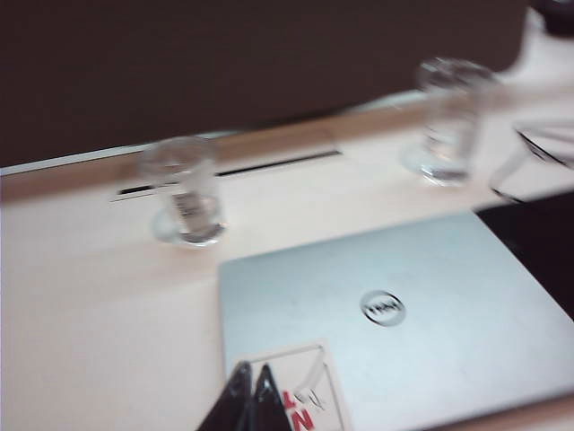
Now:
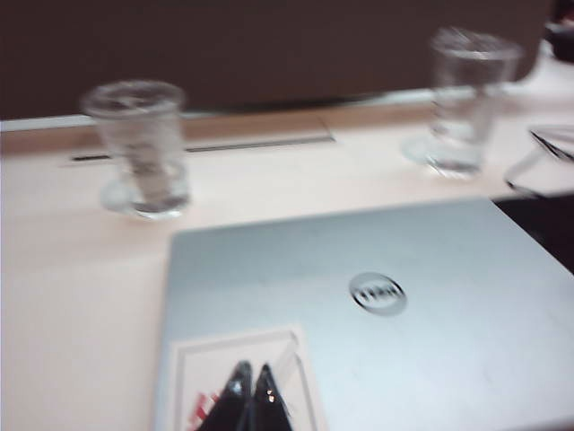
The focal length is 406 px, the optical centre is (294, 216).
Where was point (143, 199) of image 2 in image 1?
[188, 231]
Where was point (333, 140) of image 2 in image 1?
[339, 153]
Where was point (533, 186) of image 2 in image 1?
[515, 191]
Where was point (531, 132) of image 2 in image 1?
[516, 130]
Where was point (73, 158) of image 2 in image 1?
[119, 191]
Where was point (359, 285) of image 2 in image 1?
[367, 302]
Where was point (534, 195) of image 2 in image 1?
[516, 200]
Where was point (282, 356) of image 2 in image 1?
[314, 363]
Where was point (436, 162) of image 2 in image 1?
[430, 172]
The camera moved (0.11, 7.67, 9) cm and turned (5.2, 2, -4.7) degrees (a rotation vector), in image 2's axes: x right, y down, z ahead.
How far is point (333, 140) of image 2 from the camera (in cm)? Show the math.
Same point in image 1: (339, 153)
Lens distortion: small
With the camera's turn undone = (339, 153) rotated by (-5.2, -2, 4.7) degrees = (328, 194)
Shift in y = 194 - 140 = 54 px
Pixels from centre = 194 - 216 = -22 px
Depth = (focal length · move down - pixels from centre · move ahead) / shift = (406 · 7.67 - (-22) · 9) / 54 = (3114.02 - (-198)) / 54 = 3312.02 / 54 = 61.3 cm
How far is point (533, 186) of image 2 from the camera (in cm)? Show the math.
Same point in image 1: (515, 191)
Lens distortion: small
With the camera's turn undone = (515, 191) rotated by (-5.2, -2, 4.7) degrees = (497, 245)
Shift in y = 245 - 186 = 59 px
Pixels from centre = 245 - 216 = 29 px
Depth = (focal length · move down - pixels from centre · move ahead) / shift = (406 · 7.67 - 29 · 9) / 59 = (3114.02 - 261) / 59 = 2853.02 / 59 = 48.4 cm
